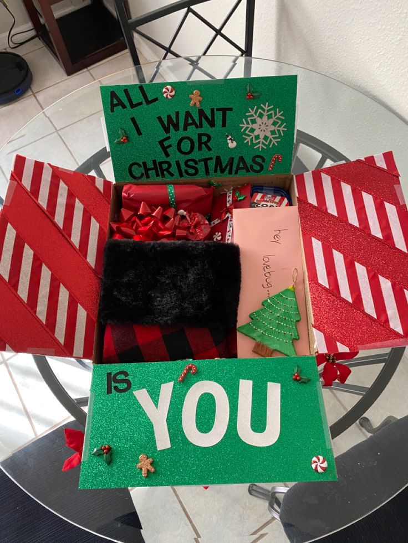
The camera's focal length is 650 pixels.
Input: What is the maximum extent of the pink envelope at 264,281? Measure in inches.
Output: Approximately 9.0 in.
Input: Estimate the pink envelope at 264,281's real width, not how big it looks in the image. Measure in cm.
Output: That'd be about 9.1 cm.
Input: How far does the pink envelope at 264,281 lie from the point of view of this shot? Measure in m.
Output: 0.999 m or so.
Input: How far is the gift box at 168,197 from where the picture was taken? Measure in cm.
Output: Roughly 108.2 cm.
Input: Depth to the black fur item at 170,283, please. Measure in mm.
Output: 977 mm from the camera.
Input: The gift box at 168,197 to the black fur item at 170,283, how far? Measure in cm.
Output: It's about 17.5 cm.
